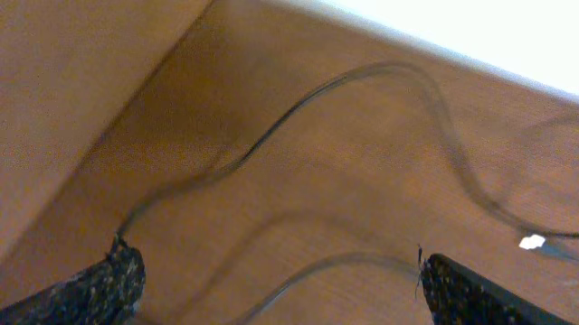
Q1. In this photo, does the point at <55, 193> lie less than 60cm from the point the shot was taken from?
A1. yes

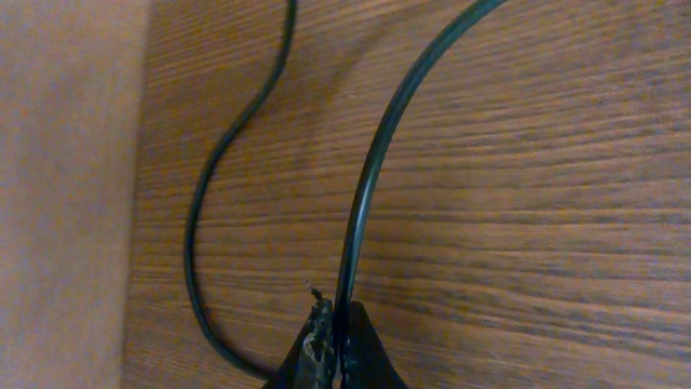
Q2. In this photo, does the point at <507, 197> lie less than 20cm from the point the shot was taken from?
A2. yes

